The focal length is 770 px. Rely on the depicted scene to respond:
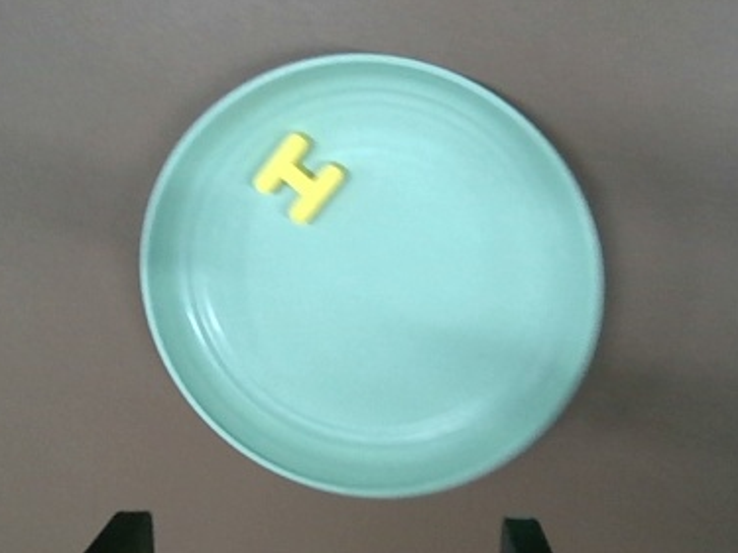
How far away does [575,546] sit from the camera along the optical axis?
38.1 cm

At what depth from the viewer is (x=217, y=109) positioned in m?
0.315

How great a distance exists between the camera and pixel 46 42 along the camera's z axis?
1.126 feet

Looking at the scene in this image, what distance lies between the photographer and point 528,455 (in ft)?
1.213

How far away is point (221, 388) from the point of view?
365mm

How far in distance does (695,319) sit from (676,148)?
3.07 inches

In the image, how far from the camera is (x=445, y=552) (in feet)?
1.286

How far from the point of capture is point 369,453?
0.365 m

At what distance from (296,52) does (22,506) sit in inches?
11.41

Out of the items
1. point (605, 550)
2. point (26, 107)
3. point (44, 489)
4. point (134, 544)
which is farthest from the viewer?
point (44, 489)

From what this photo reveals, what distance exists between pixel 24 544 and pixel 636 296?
355 mm

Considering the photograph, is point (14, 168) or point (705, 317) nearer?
point (705, 317)

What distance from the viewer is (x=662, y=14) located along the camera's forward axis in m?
0.306

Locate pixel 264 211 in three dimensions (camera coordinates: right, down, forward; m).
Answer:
(-0.047, -0.029, 0.347)

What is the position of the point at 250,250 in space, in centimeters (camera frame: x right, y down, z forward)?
(-5.4, -1.2, 35.3)

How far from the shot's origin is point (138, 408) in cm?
39.2

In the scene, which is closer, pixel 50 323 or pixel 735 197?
pixel 735 197

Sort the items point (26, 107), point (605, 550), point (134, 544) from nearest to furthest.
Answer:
1. point (134, 544)
2. point (26, 107)
3. point (605, 550)

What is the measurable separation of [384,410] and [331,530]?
0.265 feet

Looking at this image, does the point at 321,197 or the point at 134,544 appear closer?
the point at 134,544

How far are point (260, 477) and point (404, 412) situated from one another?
0.290ft

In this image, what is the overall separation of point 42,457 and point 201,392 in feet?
0.384

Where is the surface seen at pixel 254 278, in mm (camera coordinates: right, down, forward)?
(-53, 1, 357)
